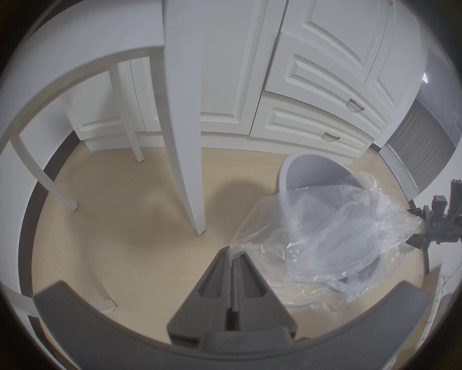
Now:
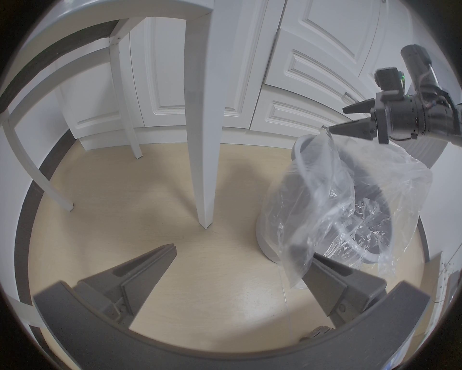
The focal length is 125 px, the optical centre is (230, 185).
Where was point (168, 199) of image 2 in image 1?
[166, 204]
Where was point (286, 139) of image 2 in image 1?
[287, 146]
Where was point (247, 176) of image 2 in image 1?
[245, 184]
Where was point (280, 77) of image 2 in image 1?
[281, 83]
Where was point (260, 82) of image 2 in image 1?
[260, 88]
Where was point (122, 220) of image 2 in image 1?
[122, 222]
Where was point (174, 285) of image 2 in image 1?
[167, 285]
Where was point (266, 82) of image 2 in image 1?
[266, 89]
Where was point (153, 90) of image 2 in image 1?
[153, 96]
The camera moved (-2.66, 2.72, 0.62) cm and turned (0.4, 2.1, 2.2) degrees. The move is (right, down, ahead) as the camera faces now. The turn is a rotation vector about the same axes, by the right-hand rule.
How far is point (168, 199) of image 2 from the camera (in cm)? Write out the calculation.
In image 1: (166, 204)
Lens distortion: too large to triangulate
Estimated depth ≈ 33.4 cm
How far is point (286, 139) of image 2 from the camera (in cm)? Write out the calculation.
In image 1: (287, 146)
Lens distortion: small
Without the rotation = (287, 146) rotated by (-0.4, -2.1, -2.2) degrees = (280, 146)
Parallax in y = 146 - 139 = 7 px, too small to triangulate
Estimated depth ≈ 53.7 cm
